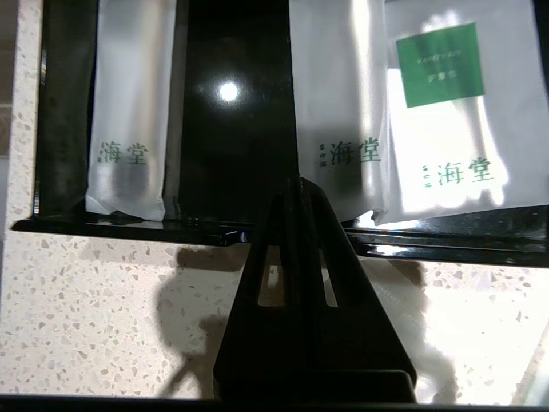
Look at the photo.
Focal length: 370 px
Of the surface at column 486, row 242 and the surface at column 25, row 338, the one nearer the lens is the surface at column 486, row 242.
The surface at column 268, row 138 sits 0.17 m from the camera.
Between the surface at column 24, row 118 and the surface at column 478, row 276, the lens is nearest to the surface at column 478, row 276.
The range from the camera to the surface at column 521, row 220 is 0.15 m.
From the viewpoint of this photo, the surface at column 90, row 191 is 0.16 m away.
